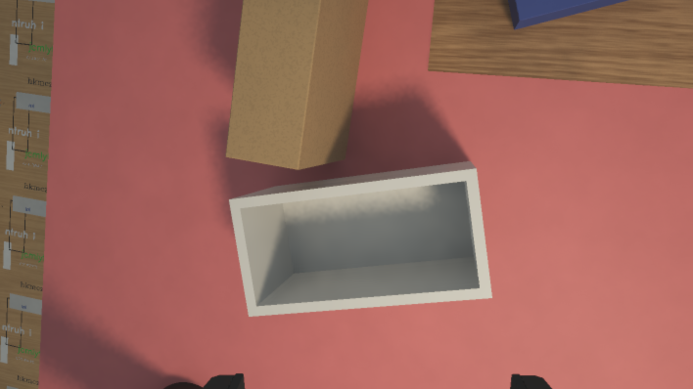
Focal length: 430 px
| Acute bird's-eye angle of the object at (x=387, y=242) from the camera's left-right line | 9° |
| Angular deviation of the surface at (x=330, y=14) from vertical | 0° |
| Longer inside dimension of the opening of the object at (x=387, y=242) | 17.3 cm |
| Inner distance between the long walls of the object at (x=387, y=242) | 7.8 cm |
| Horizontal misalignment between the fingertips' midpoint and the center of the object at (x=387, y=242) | 5.6 cm |
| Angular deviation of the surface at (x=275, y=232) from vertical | 0° |
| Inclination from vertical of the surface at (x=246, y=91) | 90° |
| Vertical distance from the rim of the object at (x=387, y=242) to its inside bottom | 8.3 cm |
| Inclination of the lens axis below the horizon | 74° |
